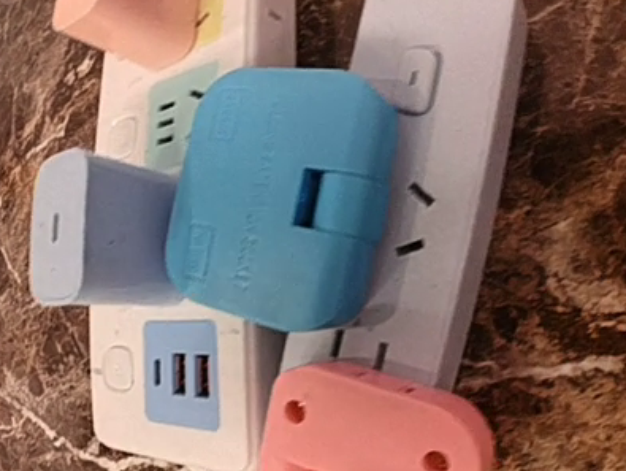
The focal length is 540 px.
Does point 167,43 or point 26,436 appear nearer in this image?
point 167,43

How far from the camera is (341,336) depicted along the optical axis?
138mm

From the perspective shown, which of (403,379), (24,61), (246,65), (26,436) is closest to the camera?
(403,379)

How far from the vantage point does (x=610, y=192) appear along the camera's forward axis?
132mm

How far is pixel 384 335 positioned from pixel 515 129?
0.071 meters

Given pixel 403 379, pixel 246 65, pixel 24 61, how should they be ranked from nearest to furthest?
pixel 403 379 < pixel 246 65 < pixel 24 61

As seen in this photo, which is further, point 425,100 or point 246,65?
point 246,65

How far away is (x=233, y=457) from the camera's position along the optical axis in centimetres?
14.9

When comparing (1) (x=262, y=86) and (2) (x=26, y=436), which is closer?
(1) (x=262, y=86)

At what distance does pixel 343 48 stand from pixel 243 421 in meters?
0.127

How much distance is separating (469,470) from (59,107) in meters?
0.274

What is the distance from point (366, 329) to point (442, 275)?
0.024 meters

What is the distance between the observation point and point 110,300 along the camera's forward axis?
0.141 meters

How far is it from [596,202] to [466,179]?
4.1 cm

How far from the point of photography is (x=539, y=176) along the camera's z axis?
14.3cm

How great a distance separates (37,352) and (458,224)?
237mm

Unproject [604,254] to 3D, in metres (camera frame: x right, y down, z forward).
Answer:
(0.078, 0.005, 0.131)

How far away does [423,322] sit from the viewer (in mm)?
128

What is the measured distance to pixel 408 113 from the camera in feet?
0.444

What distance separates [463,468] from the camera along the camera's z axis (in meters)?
0.103

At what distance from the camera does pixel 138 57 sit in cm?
17.6

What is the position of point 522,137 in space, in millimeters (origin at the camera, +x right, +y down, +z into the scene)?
(60, -29, 147)

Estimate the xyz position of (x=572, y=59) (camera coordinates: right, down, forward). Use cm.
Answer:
(7.5, -5.2, 14.1)
